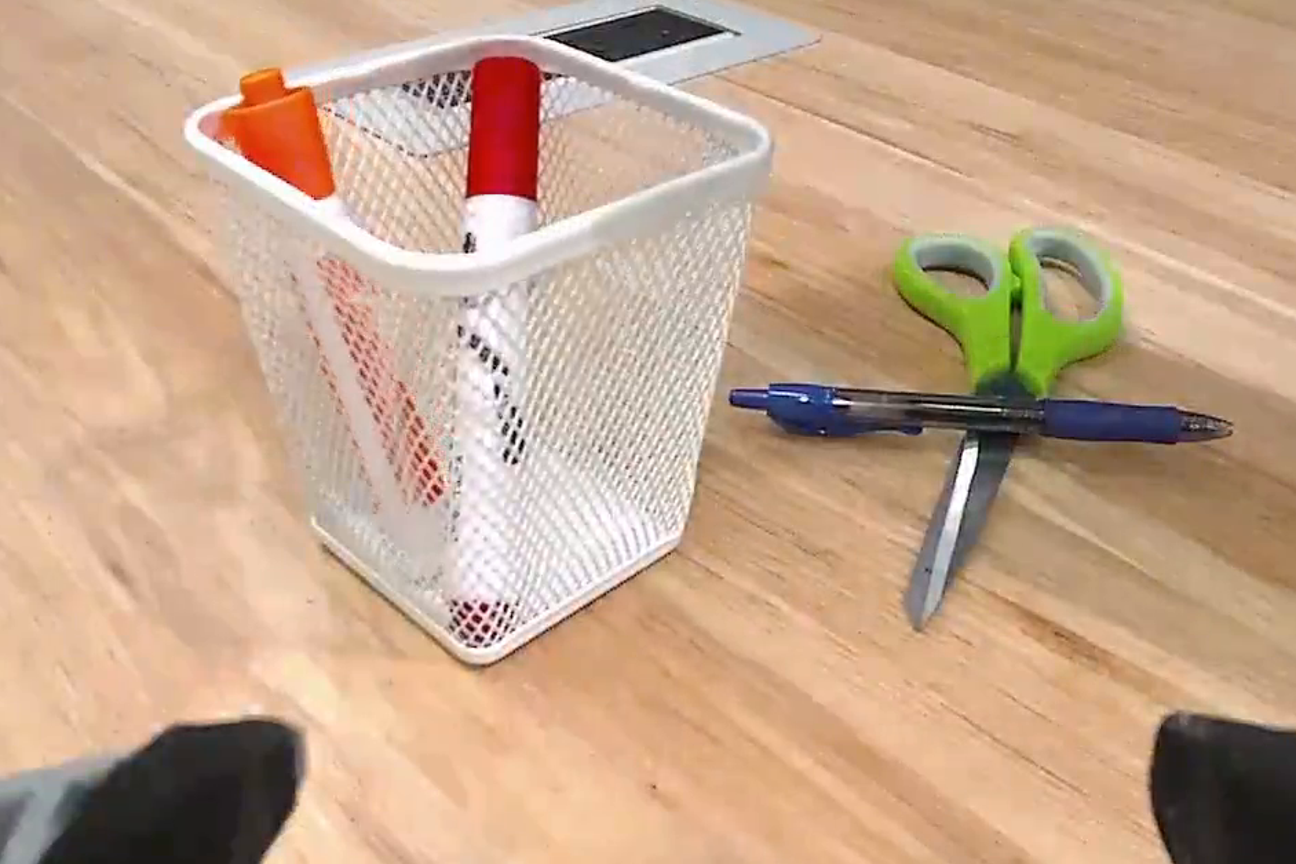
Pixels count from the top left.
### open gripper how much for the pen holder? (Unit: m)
0.110

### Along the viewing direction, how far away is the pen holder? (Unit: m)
0.254

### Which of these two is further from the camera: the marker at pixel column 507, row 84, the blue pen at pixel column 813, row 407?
blue pen

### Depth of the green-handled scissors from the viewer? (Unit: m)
0.434

